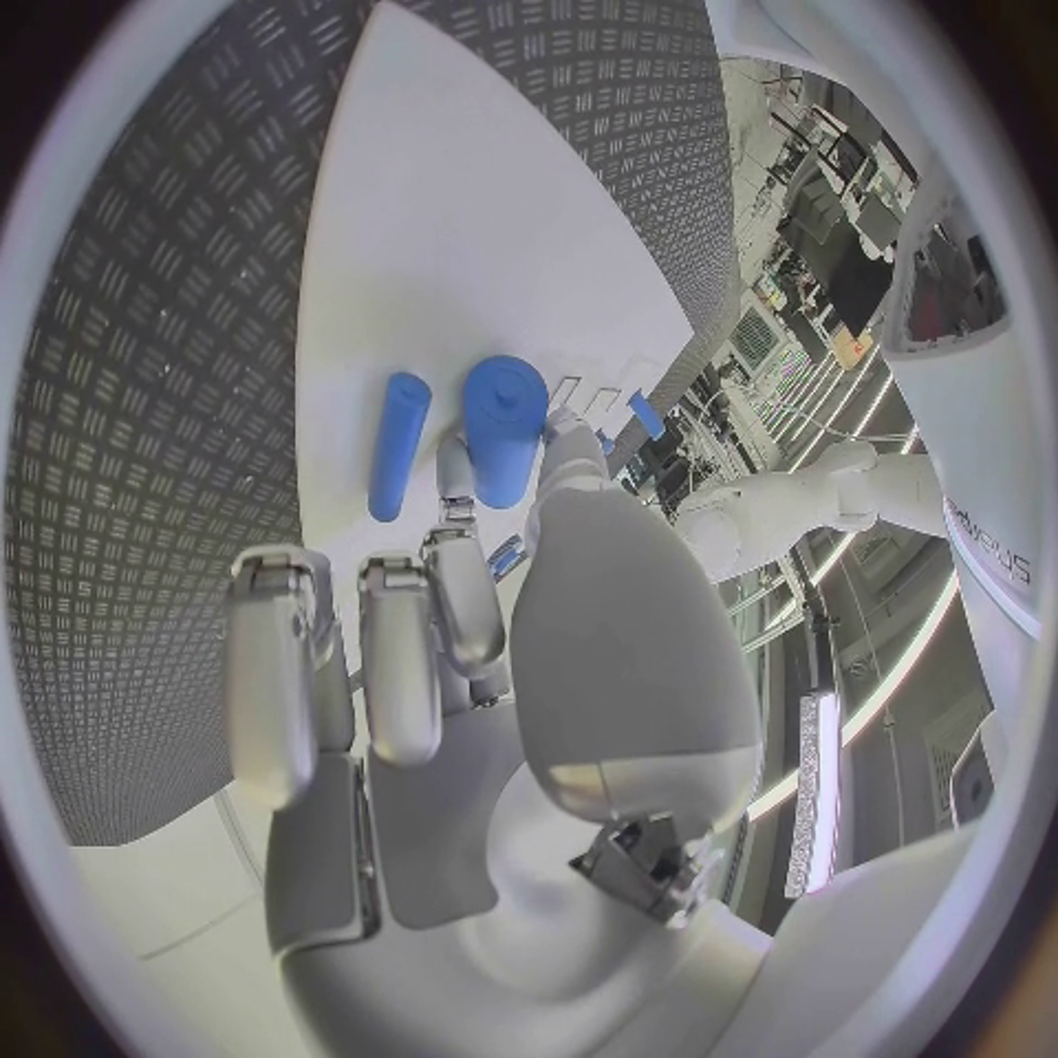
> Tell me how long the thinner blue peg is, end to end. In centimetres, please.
roughly 5 centimetres
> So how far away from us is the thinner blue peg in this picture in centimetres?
roughly 9 centimetres
